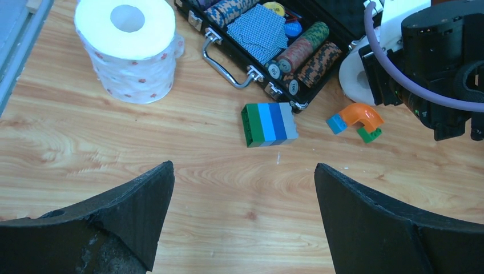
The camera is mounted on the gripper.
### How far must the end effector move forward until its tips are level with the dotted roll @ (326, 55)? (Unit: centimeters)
33.5 cm.

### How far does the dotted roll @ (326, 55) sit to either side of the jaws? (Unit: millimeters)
Right 152 mm.

